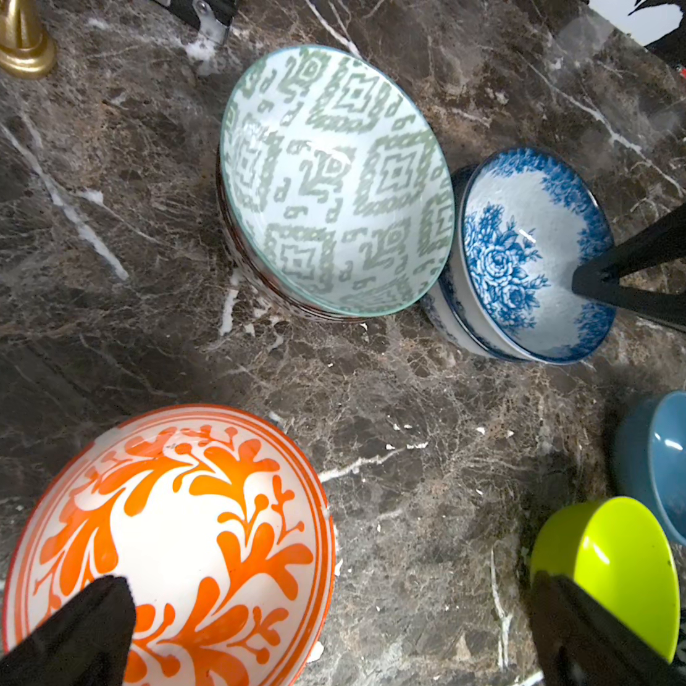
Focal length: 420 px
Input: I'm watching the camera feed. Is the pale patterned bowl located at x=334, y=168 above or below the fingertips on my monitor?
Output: above
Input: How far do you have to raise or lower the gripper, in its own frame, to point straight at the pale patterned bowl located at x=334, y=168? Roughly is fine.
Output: up by 0.07 metres
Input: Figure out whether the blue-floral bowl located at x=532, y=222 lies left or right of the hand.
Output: right
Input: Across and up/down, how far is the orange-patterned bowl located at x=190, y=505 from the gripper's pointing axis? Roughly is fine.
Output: left by 0.07 metres, then down by 0.06 metres
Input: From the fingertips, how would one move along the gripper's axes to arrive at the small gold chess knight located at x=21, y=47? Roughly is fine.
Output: left by 0.14 metres, then up by 0.12 metres, then forward by 0.17 metres
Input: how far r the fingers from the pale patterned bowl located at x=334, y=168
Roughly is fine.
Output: 0.20 metres
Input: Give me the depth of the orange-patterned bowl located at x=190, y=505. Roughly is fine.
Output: 0.19 metres
